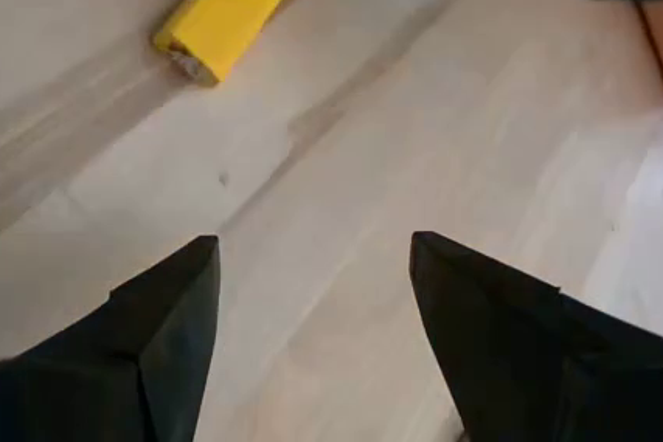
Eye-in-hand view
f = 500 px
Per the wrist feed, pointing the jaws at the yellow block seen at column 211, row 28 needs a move up.
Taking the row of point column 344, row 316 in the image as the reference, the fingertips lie above it.
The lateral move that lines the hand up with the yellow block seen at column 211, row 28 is 2.8 cm to the left.
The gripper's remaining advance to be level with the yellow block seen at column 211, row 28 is 6.9 cm.
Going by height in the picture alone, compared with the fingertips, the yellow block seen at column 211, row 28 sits higher.
